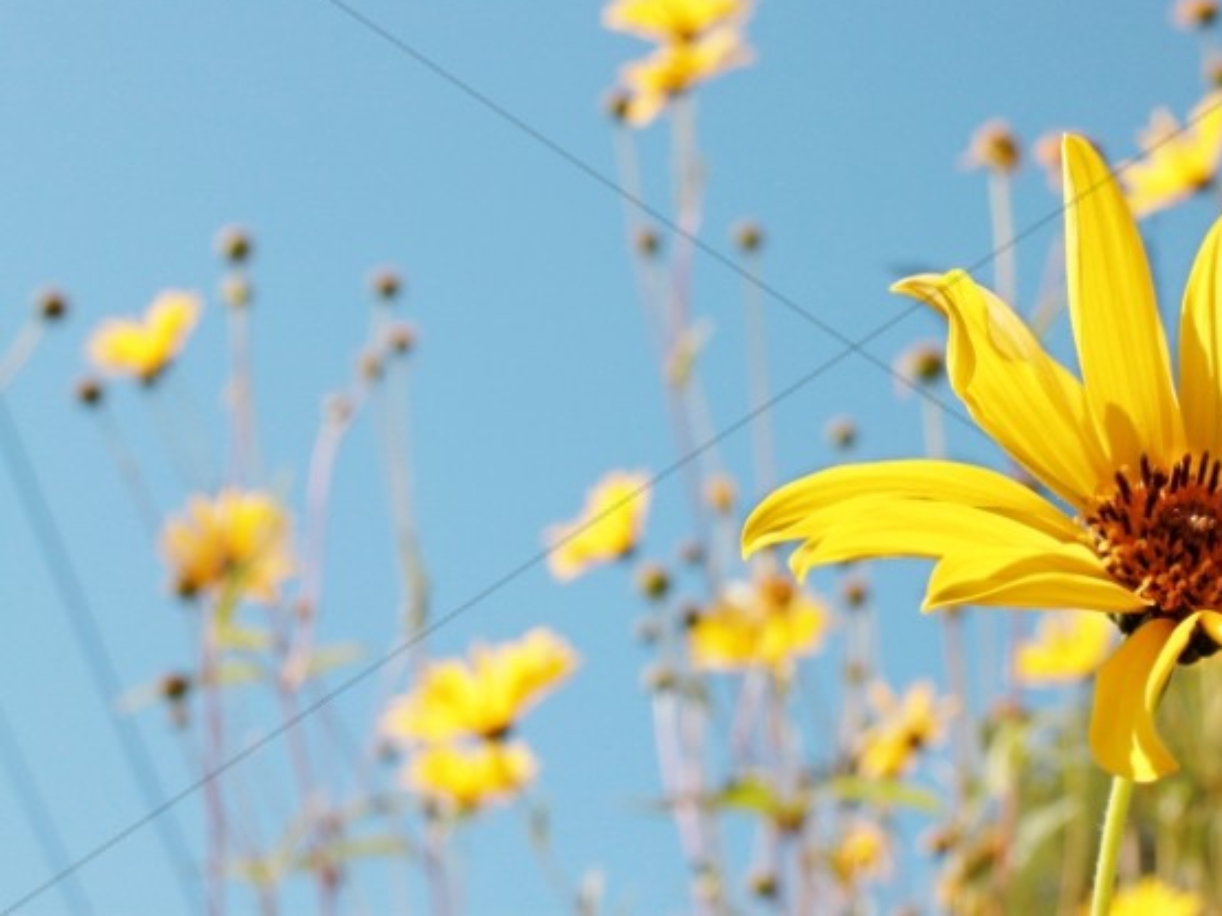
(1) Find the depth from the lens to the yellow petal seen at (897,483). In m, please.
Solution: 0.246 m.
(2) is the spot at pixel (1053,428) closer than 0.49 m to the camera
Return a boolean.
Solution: True
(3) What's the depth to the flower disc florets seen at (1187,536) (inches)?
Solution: 10.1 in.
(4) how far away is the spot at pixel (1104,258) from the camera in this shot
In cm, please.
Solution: 26.3 cm.
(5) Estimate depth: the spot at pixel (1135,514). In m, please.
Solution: 0.260 m.
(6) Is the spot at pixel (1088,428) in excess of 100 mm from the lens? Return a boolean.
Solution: True
